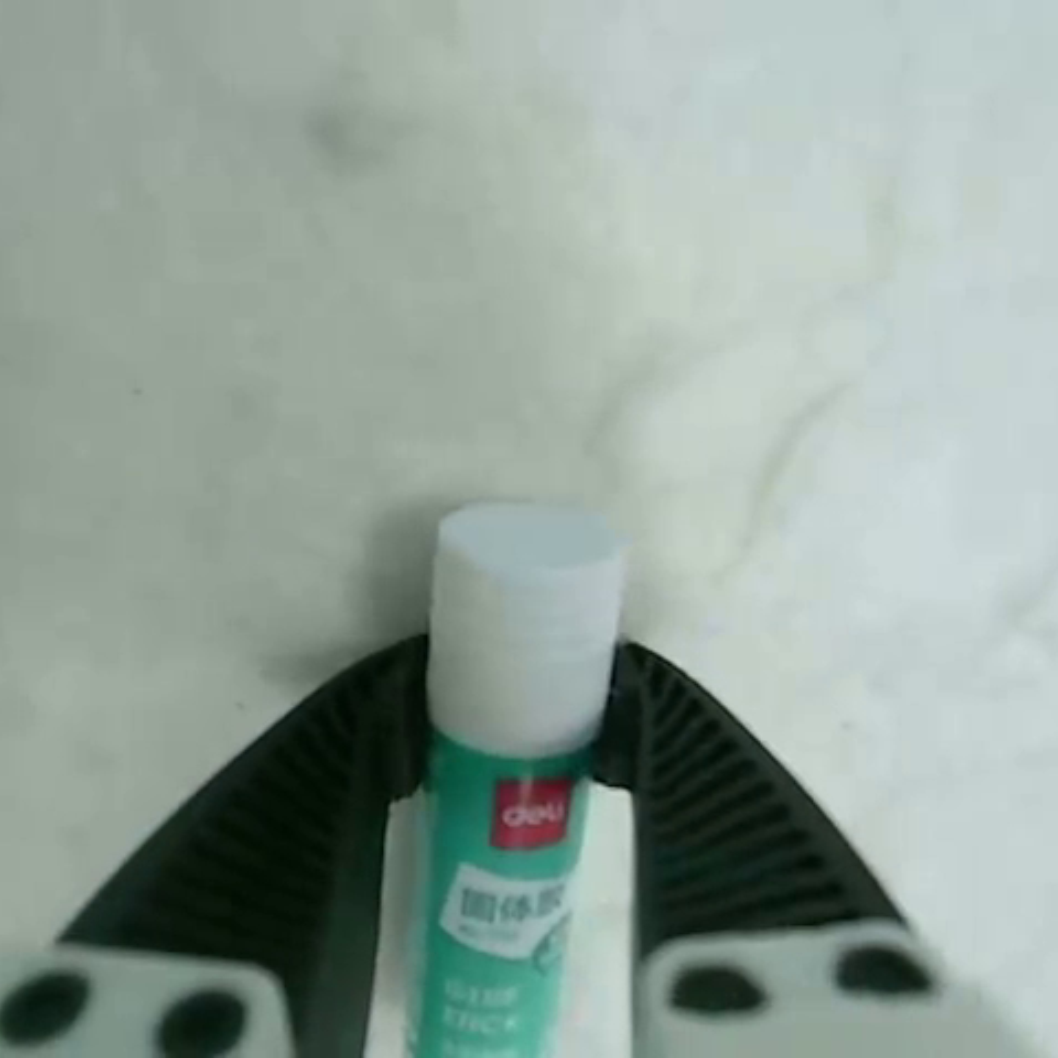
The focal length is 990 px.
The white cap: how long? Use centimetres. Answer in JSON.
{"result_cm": 3.2}
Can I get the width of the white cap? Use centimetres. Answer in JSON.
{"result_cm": 2.3}
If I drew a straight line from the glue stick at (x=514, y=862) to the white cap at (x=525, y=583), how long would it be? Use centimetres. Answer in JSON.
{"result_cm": 3.6}
